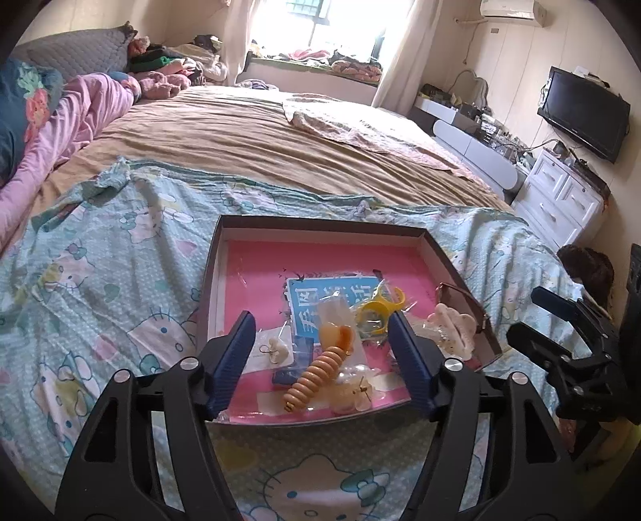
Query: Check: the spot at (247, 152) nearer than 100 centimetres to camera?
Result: Yes.
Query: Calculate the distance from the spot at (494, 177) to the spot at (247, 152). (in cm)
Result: 166.1 centimetres.
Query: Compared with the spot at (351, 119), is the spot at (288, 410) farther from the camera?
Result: No.
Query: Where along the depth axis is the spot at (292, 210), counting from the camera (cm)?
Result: 37.6 centimetres.
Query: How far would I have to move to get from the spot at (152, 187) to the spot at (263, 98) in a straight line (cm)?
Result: 98.0 centimetres.
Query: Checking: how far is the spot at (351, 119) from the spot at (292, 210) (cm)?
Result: 83.0 centimetres.
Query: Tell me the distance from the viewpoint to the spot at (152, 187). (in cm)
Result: 33.1 centimetres.
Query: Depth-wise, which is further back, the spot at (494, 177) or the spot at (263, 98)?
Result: The spot at (494, 177).
